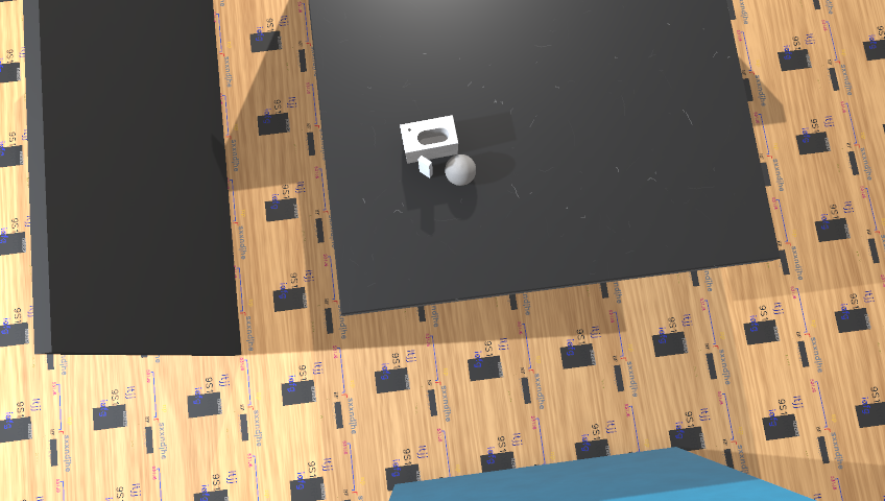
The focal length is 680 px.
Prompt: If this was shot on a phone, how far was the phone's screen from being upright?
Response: 81°

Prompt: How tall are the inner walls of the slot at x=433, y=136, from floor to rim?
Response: 3.3 centimeters

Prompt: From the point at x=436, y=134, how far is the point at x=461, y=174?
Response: 7.1 centimeters

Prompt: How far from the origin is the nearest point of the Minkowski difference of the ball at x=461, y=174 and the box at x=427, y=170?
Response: 1.7 centimeters

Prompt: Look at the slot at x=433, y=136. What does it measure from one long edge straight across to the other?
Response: 2.0 centimeters

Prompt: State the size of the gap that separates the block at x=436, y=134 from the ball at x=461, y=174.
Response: 0.8 centimeters

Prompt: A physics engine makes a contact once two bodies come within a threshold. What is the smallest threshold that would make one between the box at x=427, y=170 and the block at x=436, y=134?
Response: 1.0 centimeters

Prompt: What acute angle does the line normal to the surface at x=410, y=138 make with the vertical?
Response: 0°

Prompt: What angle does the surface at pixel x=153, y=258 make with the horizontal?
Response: 90°

